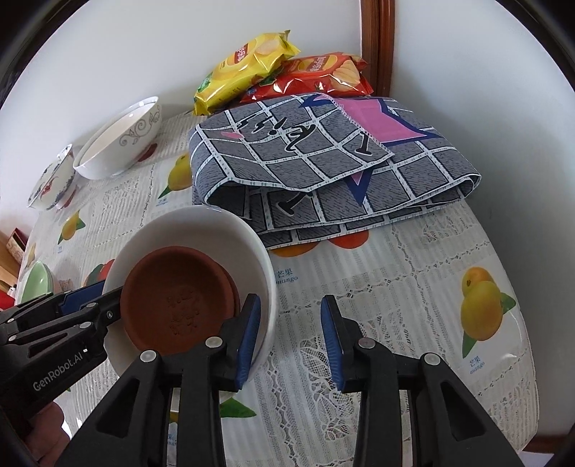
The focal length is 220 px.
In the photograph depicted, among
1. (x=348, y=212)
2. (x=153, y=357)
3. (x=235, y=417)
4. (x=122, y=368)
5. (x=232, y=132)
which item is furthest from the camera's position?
(x=232, y=132)

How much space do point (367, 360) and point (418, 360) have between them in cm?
2.3

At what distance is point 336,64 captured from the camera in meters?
0.228

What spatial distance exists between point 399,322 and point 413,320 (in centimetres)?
1.2

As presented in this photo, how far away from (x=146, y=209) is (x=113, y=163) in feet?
0.407

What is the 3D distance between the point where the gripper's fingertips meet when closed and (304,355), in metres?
0.039

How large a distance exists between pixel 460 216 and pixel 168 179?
1.098 feet

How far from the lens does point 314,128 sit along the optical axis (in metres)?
0.204

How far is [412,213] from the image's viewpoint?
0.556 ft

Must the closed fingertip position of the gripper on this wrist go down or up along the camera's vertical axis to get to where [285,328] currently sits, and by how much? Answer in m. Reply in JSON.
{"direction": "down", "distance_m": 0.022}

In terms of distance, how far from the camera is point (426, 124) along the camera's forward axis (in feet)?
0.620

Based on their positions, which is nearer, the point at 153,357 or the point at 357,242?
the point at 153,357

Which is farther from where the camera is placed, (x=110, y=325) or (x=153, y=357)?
(x=110, y=325)

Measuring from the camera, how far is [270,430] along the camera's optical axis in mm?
109

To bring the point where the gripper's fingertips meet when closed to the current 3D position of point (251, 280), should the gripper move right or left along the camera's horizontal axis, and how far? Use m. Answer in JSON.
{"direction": "left", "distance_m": 0.025}

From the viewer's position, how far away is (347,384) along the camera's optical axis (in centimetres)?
6.4

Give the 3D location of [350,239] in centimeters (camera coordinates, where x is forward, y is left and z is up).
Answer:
(17.4, -4.7, 0.4)

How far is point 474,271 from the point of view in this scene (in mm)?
146

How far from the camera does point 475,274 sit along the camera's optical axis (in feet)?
0.472

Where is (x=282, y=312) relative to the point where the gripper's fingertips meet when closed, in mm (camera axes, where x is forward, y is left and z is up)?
(23, 8, -11)

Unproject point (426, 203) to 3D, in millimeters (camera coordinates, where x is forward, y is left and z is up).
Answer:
(165, -117, 36)

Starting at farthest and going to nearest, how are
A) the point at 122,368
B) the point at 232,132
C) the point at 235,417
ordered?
the point at 232,132, the point at 235,417, the point at 122,368

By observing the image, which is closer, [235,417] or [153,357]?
[153,357]

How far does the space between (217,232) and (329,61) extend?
30.4 centimetres

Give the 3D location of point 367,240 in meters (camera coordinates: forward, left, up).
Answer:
(0.172, -0.061, 0.004)

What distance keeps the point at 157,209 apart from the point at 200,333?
16.6 centimetres

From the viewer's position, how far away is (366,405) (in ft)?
0.159
